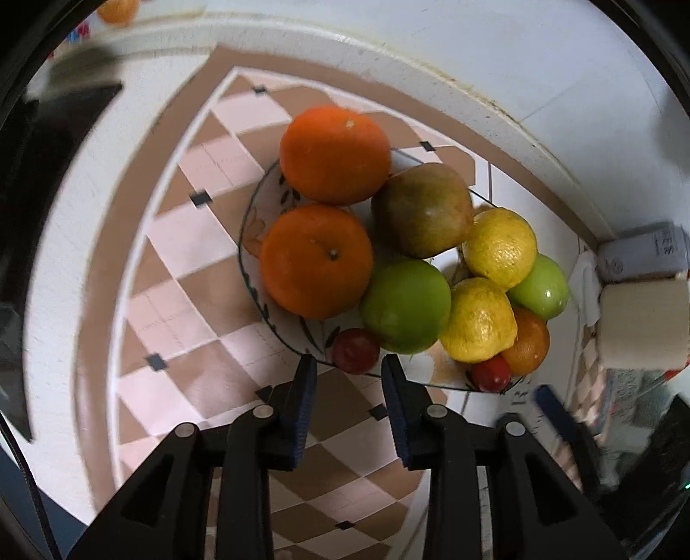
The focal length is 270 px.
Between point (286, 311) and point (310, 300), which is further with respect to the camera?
point (286, 311)

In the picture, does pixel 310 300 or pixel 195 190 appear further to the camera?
pixel 195 190

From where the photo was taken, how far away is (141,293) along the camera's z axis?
146 millimetres

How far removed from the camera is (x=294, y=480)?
0.163m

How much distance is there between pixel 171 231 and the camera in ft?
0.509

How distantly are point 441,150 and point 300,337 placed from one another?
0.221 meters

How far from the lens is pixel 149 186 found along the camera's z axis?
0.151 metres

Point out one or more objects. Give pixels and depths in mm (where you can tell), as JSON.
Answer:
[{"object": "pomegranate", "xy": [423, 209], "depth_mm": 139}, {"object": "checkered brown-and-pink mat", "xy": [186, 267], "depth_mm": 157}, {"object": "box", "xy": [643, 315]}, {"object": "glass plate", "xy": [252, 224]}]

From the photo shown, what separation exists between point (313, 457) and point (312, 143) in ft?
0.672

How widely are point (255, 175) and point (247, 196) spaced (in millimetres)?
19

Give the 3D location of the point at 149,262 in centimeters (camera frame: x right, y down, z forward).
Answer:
(-14.1, -2.1, 14.9)

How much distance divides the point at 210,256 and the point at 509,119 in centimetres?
33.2

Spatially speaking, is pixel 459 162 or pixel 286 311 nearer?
pixel 286 311

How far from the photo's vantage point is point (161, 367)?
0.146 m

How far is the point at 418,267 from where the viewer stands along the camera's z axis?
14.5 cm

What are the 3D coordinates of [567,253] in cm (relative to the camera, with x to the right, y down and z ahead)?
(32.3, -5.7, 28.5)

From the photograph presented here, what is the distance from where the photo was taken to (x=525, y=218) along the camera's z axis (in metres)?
0.257

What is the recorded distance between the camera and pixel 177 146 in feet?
0.518
